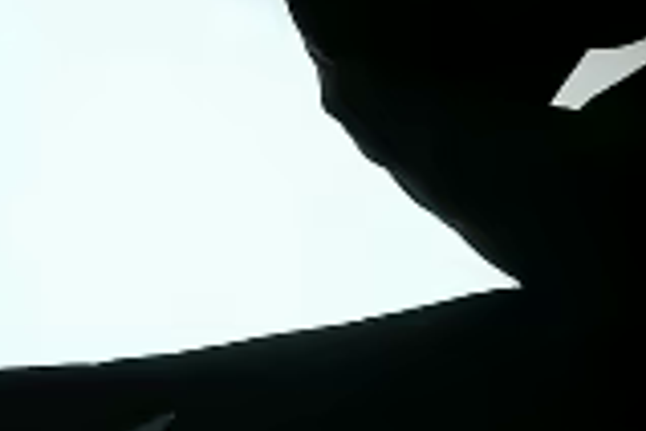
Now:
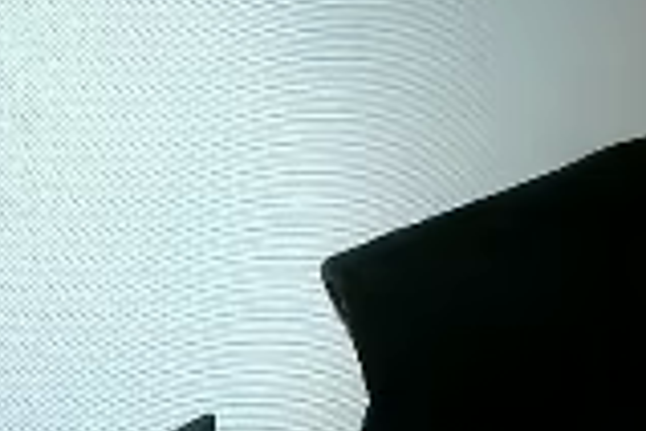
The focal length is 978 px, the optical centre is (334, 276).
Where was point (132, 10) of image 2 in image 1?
out of view
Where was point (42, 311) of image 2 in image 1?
out of view
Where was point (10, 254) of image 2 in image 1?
out of view
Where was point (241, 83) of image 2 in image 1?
out of view
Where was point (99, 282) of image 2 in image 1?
out of view
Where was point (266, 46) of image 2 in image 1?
out of view
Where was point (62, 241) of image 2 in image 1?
out of view
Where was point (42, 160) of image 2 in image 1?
out of view
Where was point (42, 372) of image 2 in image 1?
out of view
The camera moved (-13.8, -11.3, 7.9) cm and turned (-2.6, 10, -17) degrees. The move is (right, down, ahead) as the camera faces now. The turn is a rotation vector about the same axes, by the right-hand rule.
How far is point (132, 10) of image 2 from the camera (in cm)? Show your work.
In image 1: out of view, so can't triangulate
Estimated depth ≈ 18.8 cm
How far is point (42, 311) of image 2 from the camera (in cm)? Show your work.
In image 1: out of view, so can't triangulate
Estimated depth ≈ 18.3 cm
